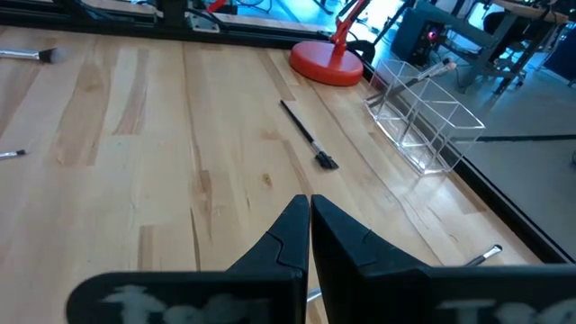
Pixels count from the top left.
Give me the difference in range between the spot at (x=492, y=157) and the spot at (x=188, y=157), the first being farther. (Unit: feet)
about 5.9 ft
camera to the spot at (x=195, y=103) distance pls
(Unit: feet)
about 1.3 ft
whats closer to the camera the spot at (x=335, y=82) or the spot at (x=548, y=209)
the spot at (x=335, y=82)
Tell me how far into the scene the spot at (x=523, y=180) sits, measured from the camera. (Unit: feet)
about 6.5 ft
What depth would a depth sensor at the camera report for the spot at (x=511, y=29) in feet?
about 8.8 ft
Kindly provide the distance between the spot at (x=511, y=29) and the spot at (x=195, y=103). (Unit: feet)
about 11.0 ft
